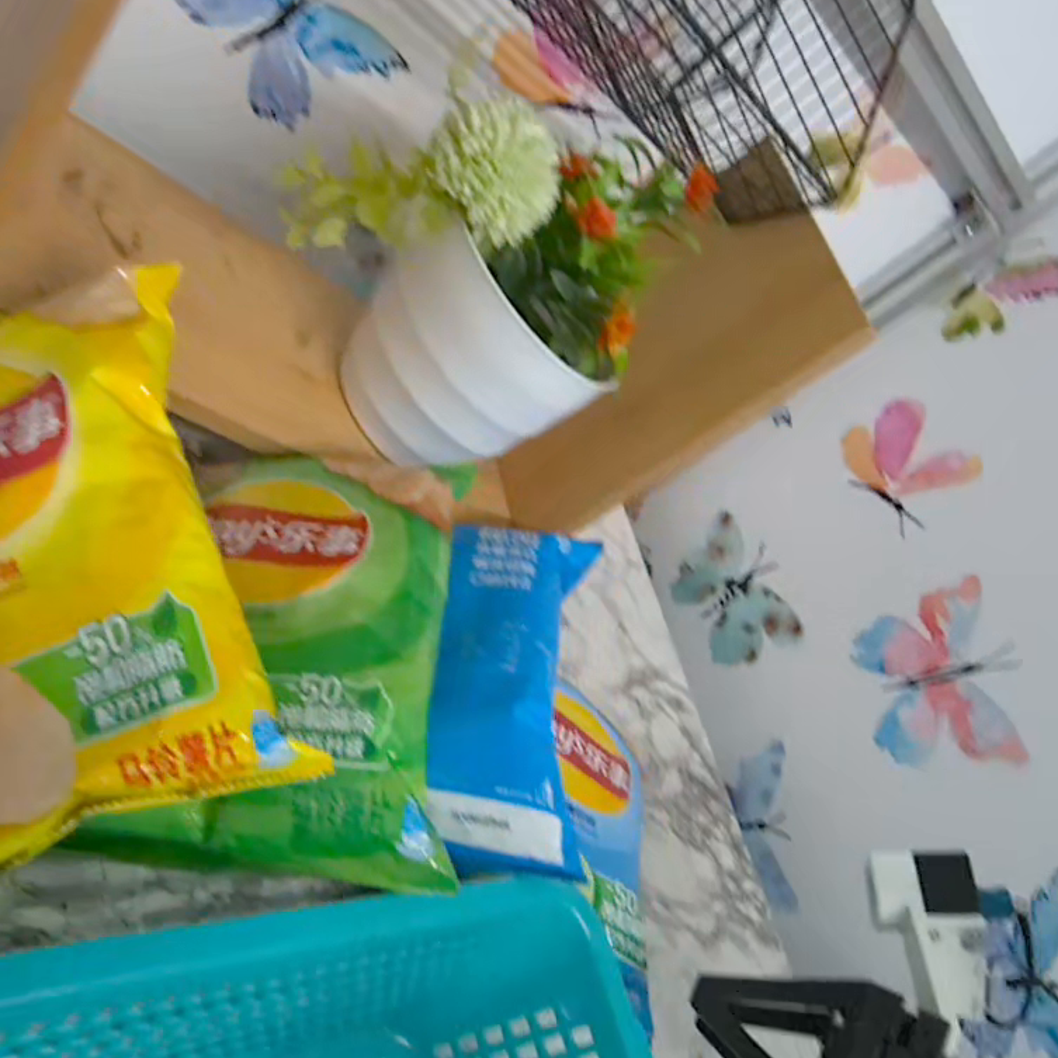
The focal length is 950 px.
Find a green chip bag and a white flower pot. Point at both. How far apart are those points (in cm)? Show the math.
Green chip bag: at (336, 559), depth ≈ 40.3 cm
White flower pot: at (457, 384), depth ≈ 47.2 cm
Offset across the image ≈ 10.0 cm
Depth offset = 47.2 − 40.3 = 6.9 cm
Straight-line distance = √(offset across the image² + depth offset²) = √(10.0² + 6.9²) = 12.1 cm
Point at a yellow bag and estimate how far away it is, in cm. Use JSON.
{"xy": [55, 689], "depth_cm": 29.8}
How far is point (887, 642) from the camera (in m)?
0.820
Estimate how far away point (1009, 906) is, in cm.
72.0
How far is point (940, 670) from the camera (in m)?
0.785
